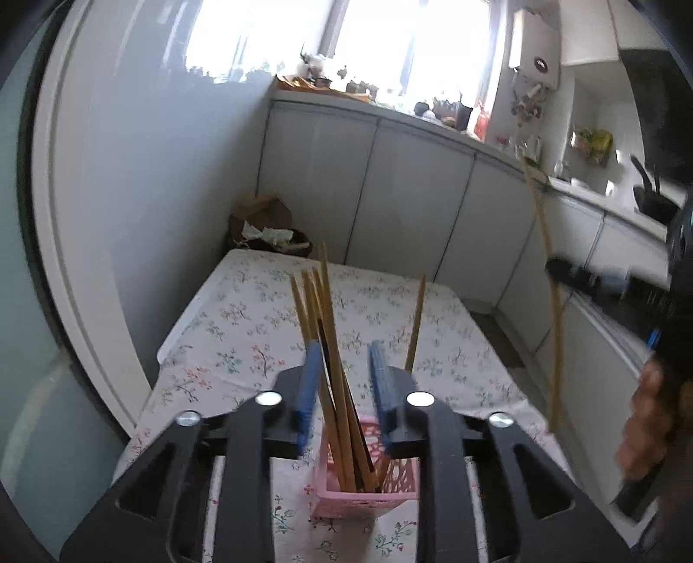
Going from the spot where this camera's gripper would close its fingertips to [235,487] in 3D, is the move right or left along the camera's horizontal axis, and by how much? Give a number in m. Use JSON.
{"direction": "left", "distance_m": 0.024}

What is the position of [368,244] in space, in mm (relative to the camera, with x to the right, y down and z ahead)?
(87, -155, 1059)

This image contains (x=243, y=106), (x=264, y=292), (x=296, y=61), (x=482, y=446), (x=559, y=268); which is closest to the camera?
(x=482, y=446)

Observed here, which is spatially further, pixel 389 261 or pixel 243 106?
pixel 389 261

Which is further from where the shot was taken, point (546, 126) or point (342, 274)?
point (546, 126)

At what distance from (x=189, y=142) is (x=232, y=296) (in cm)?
33.3

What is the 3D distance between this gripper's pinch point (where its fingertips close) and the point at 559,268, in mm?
152

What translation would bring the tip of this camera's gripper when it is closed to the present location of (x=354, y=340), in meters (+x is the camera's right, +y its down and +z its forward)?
(0.014, 0.060, 0.310)

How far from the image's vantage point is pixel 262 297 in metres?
0.476

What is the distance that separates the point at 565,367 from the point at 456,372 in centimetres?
67.3

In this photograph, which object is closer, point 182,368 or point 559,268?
point 559,268

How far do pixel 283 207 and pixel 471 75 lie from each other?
1512mm

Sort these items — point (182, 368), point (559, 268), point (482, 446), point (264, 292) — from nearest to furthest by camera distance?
point (482, 446) → point (559, 268) → point (182, 368) → point (264, 292)

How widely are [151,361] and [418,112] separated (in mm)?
1620

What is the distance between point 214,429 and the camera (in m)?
0.065

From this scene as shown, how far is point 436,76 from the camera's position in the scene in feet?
3.959

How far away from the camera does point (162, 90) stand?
0.869ft

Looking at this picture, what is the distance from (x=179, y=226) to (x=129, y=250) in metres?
0.169

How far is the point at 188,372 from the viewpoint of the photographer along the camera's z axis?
29.0 cm

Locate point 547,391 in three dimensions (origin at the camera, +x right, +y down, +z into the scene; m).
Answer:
(0.780, 0.419, 0.753)

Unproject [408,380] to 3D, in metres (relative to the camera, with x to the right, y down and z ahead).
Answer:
(0.022, 0.034, 0.089)

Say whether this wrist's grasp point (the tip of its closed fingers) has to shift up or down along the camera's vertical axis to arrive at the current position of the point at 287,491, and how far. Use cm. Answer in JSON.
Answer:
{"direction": "down", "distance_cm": 17.4}

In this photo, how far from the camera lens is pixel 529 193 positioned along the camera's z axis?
3.039ft

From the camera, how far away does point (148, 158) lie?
31.4 centimetres

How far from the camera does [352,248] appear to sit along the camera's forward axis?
1069 mm

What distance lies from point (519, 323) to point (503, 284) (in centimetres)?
21.9

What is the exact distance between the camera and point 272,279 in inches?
21.22
